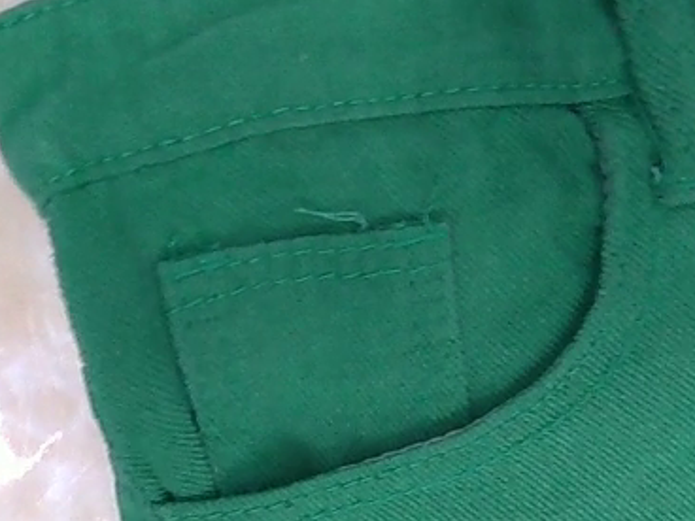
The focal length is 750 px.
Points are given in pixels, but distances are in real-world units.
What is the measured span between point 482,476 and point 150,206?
0.09 meters

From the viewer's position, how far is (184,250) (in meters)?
0.15

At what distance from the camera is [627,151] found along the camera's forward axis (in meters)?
0.16

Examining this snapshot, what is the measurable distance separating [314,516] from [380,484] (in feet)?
0.05

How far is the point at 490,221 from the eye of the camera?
0.16m

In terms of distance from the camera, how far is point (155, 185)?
145 millimetres

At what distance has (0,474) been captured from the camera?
0.15 m

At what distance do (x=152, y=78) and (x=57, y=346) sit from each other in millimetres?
57

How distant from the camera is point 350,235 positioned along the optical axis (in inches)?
5.97

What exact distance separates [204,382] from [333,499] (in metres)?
0.04

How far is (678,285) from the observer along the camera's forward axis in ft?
0.55

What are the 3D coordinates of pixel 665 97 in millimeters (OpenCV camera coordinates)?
(63, -32, 162)

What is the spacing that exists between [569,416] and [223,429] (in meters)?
0.07

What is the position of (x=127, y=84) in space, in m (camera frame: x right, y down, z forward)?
(-0.042, -0.034, 0.142)

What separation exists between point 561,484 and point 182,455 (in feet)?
0.27

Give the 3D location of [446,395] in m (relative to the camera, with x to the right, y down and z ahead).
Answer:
(0.020, 0.028, 0.158)

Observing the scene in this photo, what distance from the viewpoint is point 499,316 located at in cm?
16.0

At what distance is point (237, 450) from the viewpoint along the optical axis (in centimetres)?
15.0
